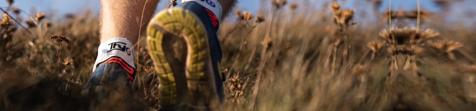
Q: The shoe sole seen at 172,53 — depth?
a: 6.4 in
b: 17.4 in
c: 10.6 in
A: b
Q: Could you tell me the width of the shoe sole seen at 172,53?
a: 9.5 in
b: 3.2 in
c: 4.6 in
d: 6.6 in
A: b
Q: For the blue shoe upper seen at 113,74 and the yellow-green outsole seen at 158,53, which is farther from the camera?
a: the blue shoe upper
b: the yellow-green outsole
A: a
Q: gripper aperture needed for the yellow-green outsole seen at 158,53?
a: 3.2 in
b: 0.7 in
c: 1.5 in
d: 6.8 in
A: a
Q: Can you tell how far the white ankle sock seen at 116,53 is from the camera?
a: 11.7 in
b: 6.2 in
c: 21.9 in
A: c
